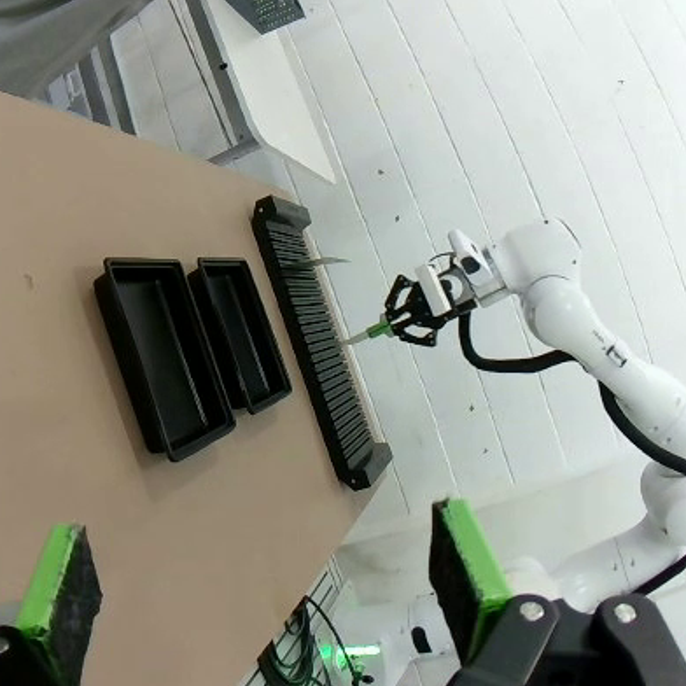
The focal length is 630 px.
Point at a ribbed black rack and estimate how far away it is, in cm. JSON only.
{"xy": [279, 221], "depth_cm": 101.8}
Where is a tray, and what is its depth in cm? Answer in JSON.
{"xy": [160, 343], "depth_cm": 62.7}
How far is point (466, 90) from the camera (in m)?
2.018
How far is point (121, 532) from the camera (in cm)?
48.1
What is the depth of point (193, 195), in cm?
81.9
